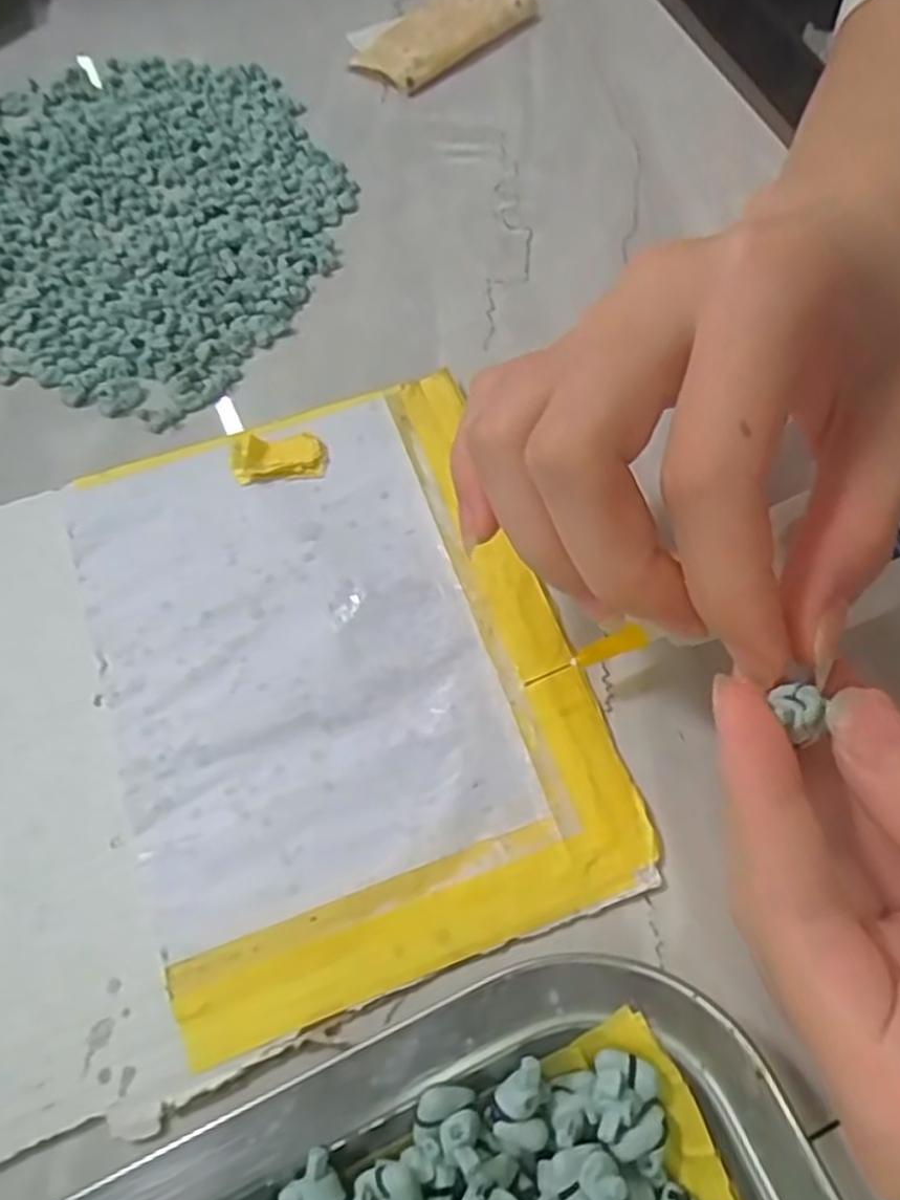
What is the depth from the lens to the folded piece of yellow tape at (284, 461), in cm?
22.5
